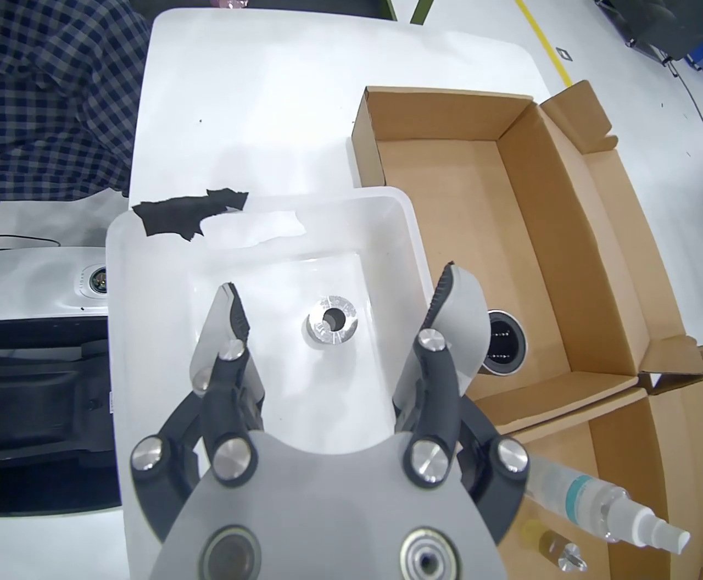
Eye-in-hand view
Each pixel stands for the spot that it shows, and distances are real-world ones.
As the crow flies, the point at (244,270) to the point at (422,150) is twenty-five centimetres.
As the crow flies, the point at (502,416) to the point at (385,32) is fifty centimetres.
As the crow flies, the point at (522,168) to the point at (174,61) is forty-four centimetres.
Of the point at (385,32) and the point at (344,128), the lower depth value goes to the point at (344,128).
